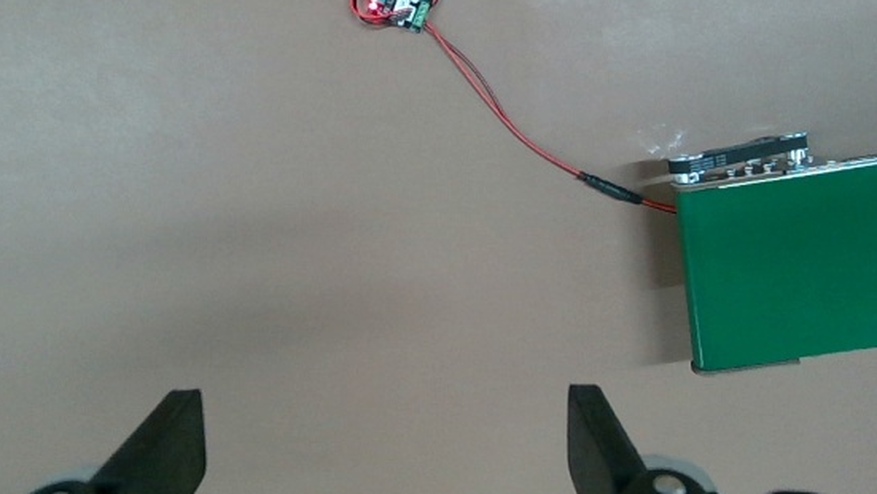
> How far past the fingertips, in the pointing direction, is the small circuit board at x=397, y=5?
Roughly 0.377 metres
> Estimate the vertical offset, in the gripper's own frame, from the end-effector axis to the small circuit board at x=397, y=5.
0.168 metres up
